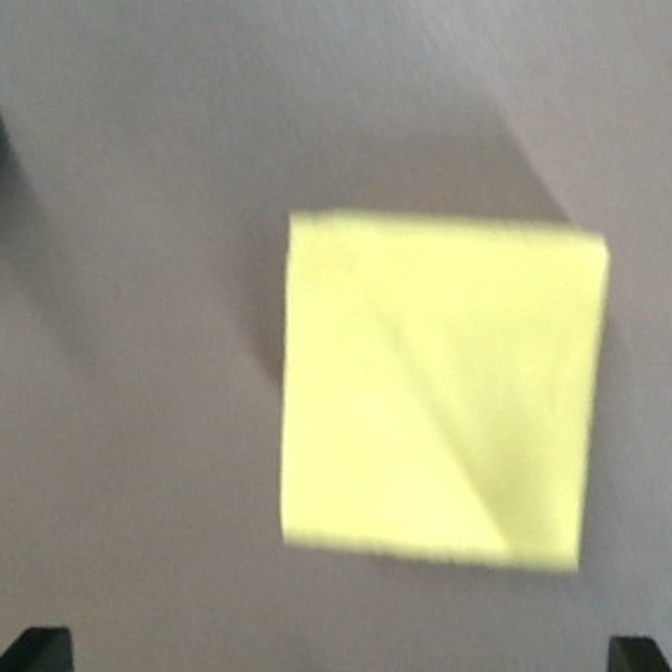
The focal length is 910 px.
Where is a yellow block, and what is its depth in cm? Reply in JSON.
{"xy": [443, 389], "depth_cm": 17.7}
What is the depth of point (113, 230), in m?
0.237
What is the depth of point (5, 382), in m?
0.247
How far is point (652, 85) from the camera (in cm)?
21.9
